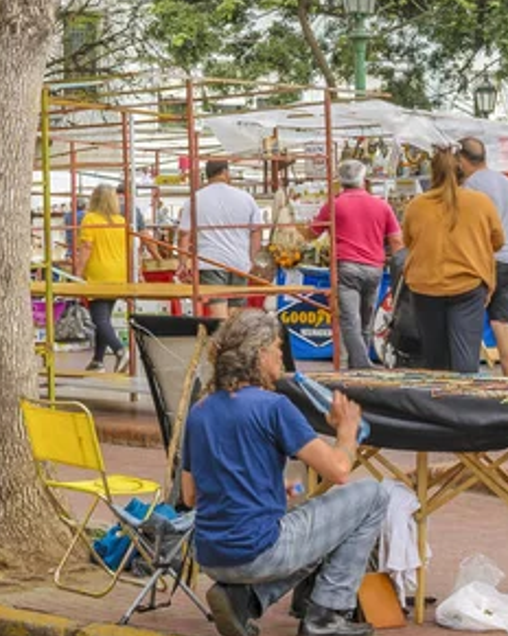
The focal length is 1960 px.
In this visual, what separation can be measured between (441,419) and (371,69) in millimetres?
29887

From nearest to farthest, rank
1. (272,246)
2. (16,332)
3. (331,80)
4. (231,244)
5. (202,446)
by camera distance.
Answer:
1. (202,446)
2. (16,332)
3. (231,244)
4. (272,246)
5. (331,80)

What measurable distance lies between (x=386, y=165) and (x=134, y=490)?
42.3 ft

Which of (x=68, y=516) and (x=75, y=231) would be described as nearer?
(x=68, y=516)

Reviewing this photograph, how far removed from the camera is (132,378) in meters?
15.9

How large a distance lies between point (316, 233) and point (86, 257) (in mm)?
2844

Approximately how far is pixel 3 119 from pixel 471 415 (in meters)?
2.87

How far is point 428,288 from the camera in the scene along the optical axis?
445 inches

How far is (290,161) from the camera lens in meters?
21.0

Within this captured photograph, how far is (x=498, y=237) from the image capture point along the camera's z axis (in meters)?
11.2

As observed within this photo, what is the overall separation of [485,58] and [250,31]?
178 inches

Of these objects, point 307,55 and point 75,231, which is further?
point 307,55

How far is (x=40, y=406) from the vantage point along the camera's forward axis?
862 cm

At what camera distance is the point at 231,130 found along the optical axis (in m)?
20.2

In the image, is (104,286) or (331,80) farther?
(331,80)

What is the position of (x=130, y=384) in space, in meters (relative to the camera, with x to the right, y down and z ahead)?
(-0.98, 0.53, 15.50)

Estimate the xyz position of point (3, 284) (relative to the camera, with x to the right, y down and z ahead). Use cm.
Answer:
(-116, -16, 901)

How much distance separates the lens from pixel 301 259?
19005 mm

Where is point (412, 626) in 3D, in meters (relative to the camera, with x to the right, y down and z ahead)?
(0.64, 1.24, 7.90)

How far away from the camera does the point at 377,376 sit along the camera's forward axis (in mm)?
8261

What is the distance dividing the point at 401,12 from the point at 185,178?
1646cm

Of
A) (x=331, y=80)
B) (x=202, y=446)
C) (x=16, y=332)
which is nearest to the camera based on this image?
(x=202, y=446)

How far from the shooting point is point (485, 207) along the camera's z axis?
11.2 m
